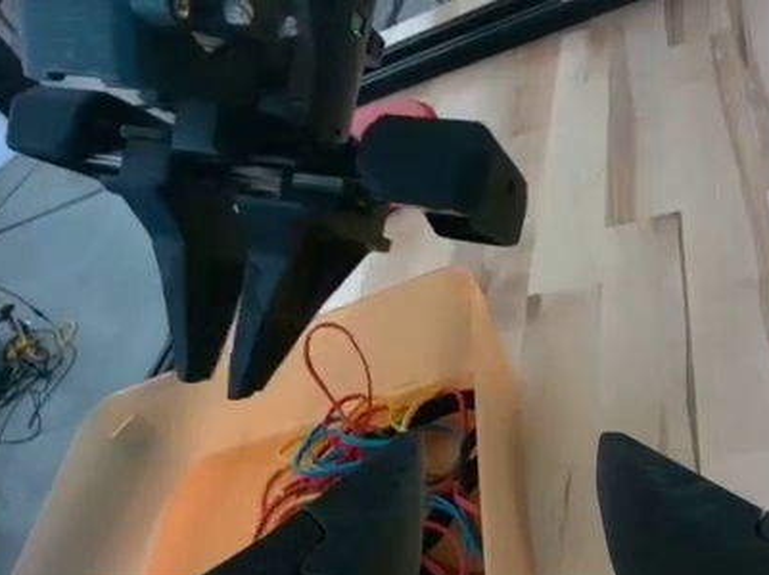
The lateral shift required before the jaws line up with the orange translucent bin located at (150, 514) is 20 cm left.
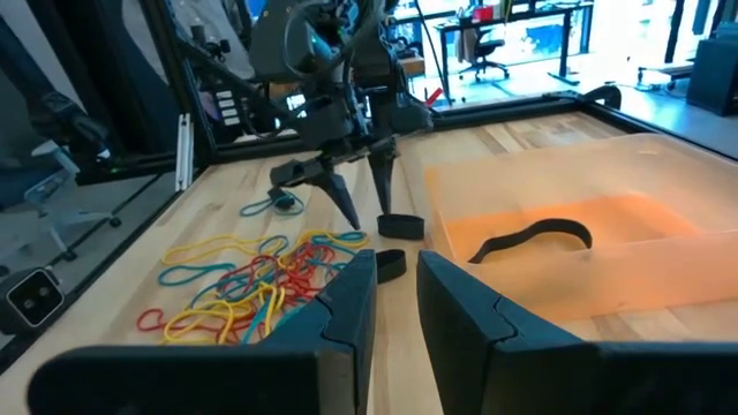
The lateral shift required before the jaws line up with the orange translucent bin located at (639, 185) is 29 cm right.
